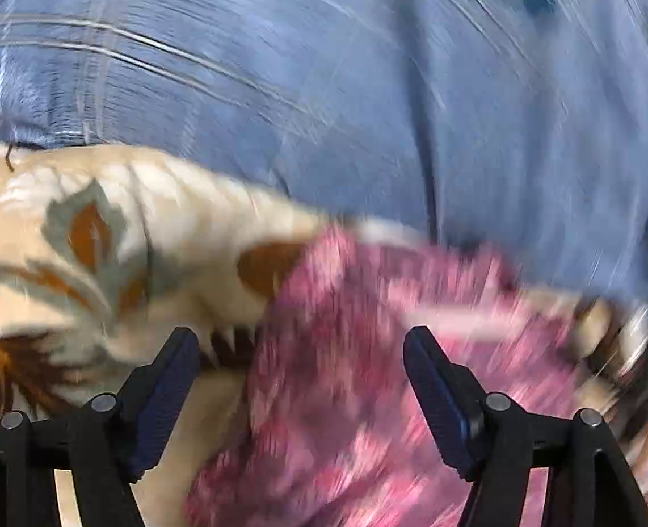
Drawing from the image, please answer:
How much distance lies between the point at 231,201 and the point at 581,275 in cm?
47.8

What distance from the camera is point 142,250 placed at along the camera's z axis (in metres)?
0.191

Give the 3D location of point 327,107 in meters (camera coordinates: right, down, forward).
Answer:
(0.003, -0.114, 0.240)

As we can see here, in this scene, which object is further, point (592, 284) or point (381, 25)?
point (592, 284)

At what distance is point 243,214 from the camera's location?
0.233m

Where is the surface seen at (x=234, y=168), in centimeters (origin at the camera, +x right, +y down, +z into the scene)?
(-6.8, -7.3, 25.6)

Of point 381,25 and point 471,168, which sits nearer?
point 381,25

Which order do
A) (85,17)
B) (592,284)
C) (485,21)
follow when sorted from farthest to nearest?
(592,284)
(485,21)
(85,17)

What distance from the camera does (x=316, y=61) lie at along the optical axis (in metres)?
0.213

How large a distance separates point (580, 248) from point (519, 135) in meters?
0.220

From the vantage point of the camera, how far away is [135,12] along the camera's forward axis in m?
0.162

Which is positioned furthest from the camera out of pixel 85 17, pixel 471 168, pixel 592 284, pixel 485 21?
pixel 592 284

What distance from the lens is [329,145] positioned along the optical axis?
0.263 m

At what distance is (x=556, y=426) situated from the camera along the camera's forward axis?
0.069 m

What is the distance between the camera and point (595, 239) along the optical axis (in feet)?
1.205

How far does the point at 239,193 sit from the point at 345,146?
93 millimetres

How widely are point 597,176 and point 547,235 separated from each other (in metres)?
0.096

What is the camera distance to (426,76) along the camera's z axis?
8.92 inches

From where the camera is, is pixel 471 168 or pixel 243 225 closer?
pixel 243 225

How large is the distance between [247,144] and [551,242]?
359mm

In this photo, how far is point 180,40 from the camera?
18.6 centimetres

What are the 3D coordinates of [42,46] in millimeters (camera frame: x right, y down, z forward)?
(-202, -154, 153)

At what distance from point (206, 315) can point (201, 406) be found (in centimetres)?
5.6
